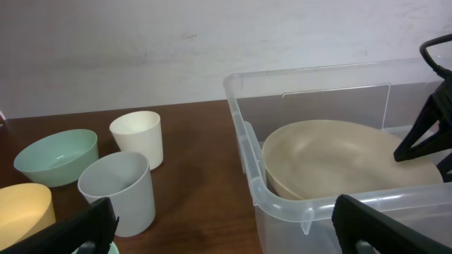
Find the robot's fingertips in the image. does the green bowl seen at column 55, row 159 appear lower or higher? higher
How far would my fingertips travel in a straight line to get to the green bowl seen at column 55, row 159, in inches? roughly 17.6 inches
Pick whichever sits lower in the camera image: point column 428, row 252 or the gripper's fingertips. point column 428, row 252
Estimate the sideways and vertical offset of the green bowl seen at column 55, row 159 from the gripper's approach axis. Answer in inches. 12.4 inches left / 6.4 inches down
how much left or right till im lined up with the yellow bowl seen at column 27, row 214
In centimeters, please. 26.9 centimeters left
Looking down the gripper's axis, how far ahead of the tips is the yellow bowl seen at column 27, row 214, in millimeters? roughly 152 millimeters
